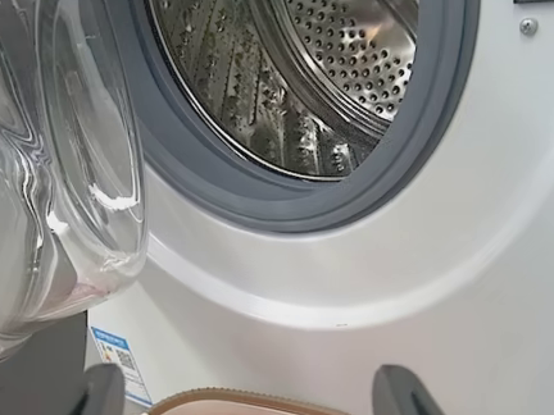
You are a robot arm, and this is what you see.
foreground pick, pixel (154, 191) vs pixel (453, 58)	pixel (453, 58)
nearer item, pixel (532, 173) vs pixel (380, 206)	pixel (532, 173)
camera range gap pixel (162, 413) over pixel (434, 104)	7.2 in
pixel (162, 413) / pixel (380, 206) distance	11.3 in
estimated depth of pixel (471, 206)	15.7 in
